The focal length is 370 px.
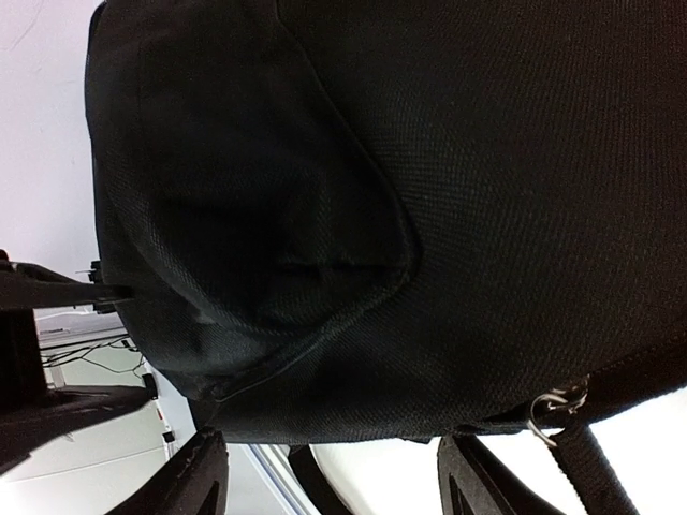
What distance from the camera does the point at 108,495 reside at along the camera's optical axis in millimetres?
1330

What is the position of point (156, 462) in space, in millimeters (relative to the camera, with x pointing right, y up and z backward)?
(-918, -1046, -1541)

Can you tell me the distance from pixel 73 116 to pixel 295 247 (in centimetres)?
70.5

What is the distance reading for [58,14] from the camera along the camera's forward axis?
41.9 cm

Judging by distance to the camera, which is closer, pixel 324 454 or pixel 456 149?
pixel 456 149

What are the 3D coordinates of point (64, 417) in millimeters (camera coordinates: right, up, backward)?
(-95, -56, -98)

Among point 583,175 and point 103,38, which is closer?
point 583,175

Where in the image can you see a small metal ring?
[553,408]

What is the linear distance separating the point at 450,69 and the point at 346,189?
0.121 feet

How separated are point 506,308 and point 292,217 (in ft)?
0.17

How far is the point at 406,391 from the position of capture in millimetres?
80

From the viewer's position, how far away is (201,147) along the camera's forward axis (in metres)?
0.09

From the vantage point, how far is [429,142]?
0.08 meters

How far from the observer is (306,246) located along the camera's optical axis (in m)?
0.08

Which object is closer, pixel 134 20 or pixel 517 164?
pixel 517 164

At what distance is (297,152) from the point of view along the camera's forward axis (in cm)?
8.7

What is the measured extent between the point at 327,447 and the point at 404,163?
0.963ft

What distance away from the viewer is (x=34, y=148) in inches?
20.03
